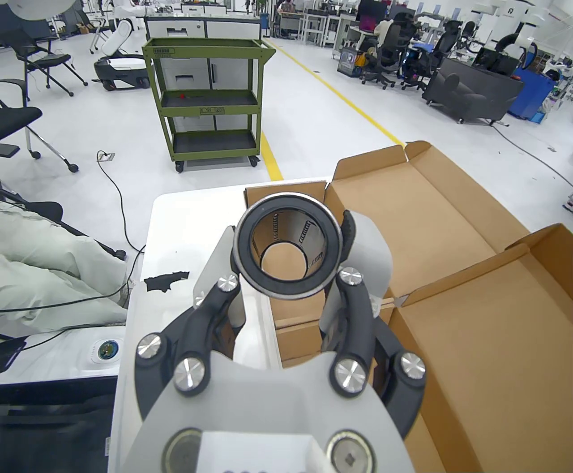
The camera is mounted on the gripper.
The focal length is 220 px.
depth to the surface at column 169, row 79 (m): 1.4
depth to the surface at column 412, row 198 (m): 0.5
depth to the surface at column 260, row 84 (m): 1.3
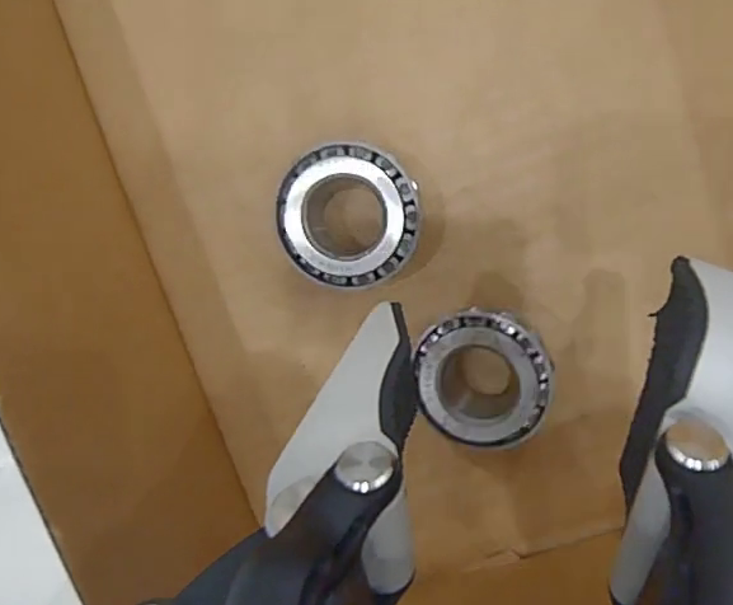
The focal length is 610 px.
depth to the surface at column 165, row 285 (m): 0.2
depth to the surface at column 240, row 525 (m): 0.2
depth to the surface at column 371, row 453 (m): 0.1
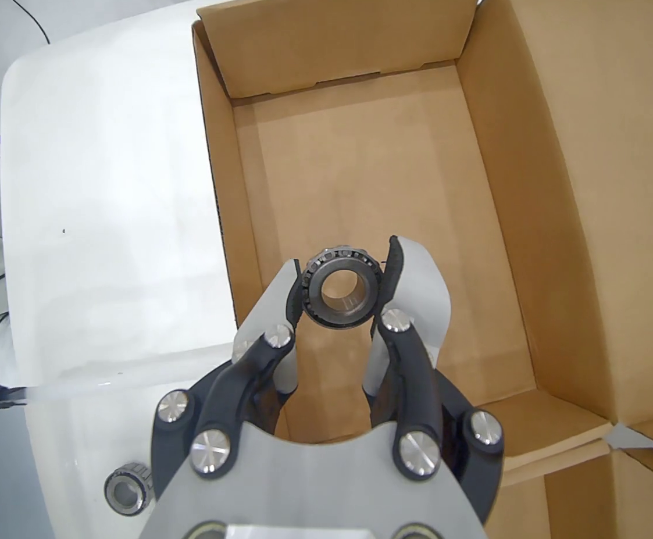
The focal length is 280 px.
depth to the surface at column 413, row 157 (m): 0.2
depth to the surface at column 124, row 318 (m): 0.2
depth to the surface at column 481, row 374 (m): 0.2
